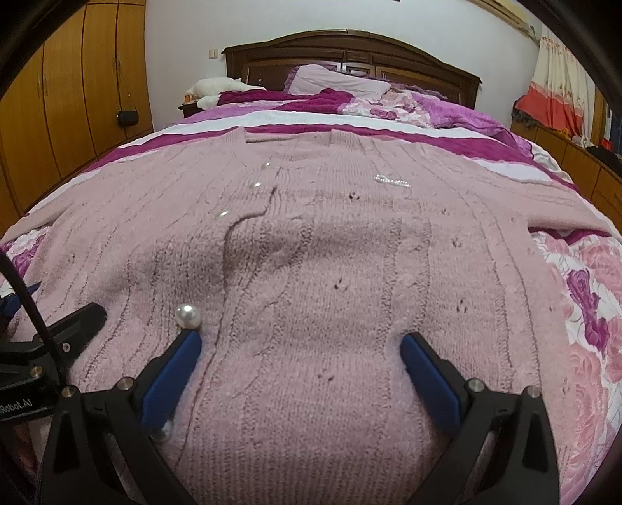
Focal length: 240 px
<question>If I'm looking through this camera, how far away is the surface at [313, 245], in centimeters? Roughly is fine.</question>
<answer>12 cm.</answer>
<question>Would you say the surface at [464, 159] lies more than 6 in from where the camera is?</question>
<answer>Yes.</answer>
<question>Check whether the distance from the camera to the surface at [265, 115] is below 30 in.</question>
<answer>Yes.</answer>
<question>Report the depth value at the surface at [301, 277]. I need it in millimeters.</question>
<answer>111 mm.</answer>
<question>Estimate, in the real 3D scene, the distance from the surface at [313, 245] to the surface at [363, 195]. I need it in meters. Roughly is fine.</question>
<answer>0.08 m.</answer>
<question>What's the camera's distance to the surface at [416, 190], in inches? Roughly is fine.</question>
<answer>8 in.</answer>
